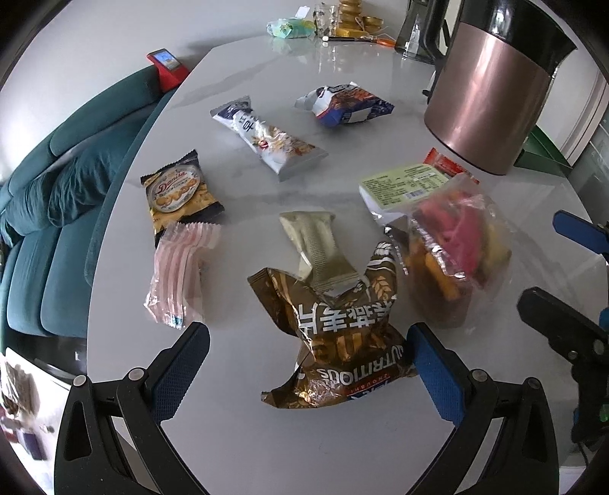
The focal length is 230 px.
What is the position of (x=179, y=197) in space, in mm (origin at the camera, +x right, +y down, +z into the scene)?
(-98, -46, 158)

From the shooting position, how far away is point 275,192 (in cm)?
18.2

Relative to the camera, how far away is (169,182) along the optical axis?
0.166m

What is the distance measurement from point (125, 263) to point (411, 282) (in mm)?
218

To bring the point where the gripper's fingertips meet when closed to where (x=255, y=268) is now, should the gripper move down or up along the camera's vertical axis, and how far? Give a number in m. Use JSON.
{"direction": "up", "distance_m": 0.027}

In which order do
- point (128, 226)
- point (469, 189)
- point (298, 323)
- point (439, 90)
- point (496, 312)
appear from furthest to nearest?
point (439, 90) > point (128, 226) > point (496, 312) > point (469, 189) > point (298, 323)

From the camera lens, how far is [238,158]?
0.666ft

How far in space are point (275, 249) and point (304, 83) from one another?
302 mm

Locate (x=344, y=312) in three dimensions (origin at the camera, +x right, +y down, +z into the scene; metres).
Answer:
(0.016, 0.023, 0.093)

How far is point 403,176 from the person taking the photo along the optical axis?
16.0cm

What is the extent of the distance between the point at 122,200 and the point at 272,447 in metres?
0.257

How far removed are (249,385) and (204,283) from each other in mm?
72

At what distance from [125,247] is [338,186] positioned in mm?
193

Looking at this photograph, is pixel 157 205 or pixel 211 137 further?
pixel 211 137

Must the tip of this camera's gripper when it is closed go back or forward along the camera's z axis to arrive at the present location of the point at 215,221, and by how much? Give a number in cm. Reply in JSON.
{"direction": "forward", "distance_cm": 3.9}

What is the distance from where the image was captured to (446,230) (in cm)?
10.2

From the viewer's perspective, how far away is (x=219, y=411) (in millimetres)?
109

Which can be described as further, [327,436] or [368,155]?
[368,155]

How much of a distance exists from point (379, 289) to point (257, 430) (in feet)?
0.342

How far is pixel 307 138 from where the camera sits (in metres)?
0.217

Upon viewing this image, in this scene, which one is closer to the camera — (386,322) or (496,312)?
(386,322)

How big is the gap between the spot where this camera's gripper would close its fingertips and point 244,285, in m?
0.046

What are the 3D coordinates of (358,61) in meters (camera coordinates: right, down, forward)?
(0.118, -0.441, 0.380)

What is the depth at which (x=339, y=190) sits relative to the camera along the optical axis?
0.183 meters

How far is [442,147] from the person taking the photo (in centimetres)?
22.3

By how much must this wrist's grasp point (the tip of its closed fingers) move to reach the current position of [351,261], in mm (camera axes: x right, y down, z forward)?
(30, -31, 23)

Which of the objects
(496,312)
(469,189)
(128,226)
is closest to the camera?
(469,189)
